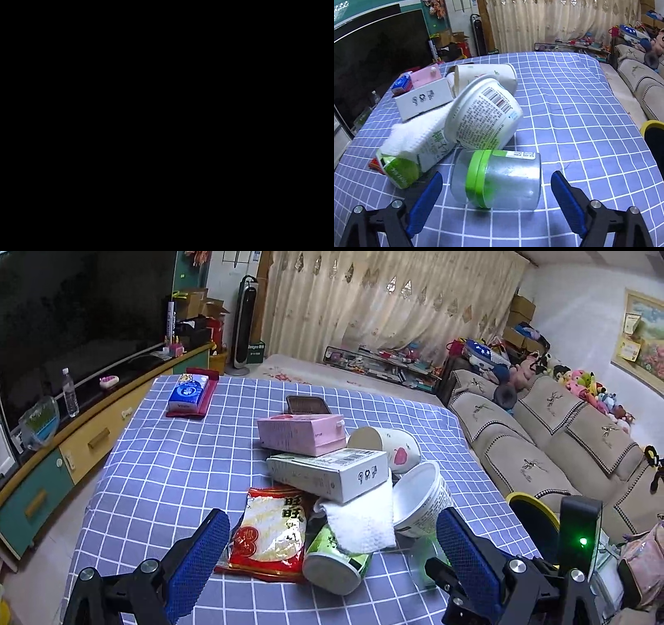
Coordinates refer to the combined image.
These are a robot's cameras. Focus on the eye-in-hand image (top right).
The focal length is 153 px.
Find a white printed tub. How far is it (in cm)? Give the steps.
Location: (482, 117)
Edges: (455, 99), (515, 129)
Size in the image = √((515 - 455)² + (129 - 99)²) = 67 px
True size ≈ 6.3 cm
Depth = focal length · true size / size in the image = 153 · 6.3 / 67 = 14.4 cm
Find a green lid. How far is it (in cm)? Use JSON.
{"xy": [477, 177], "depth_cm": 10.9}
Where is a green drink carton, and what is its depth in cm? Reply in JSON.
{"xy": [411, 159], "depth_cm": 14.0}
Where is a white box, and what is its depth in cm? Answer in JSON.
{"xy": [424, 102], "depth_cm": 16.3}
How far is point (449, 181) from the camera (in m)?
0.160
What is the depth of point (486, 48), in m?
2.153
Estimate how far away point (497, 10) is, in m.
2.032
